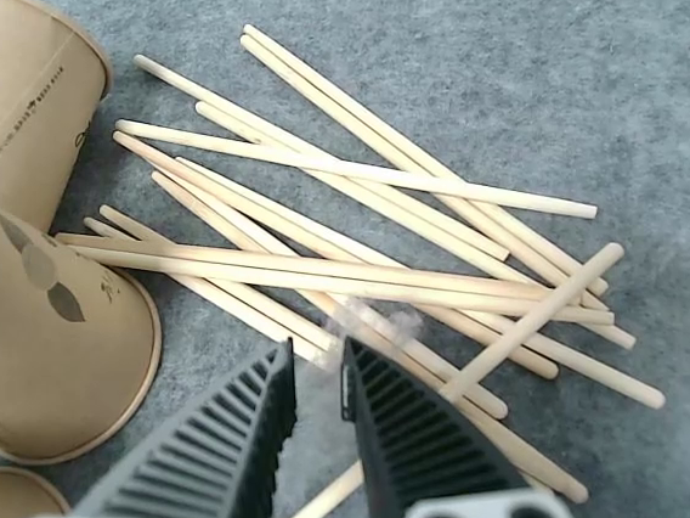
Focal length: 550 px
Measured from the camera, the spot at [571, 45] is 22.0 cm away.
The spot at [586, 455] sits 16.4 cm from the camera.
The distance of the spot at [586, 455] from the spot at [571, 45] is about 15.4 cm.
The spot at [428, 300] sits 17.5 cm from the camera.
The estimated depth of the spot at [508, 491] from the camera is 8.4 cm.
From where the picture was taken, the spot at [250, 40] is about 24.0 cm away.
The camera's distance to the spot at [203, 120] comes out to 23.6 cm.
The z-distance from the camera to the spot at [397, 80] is 22.7 cm.
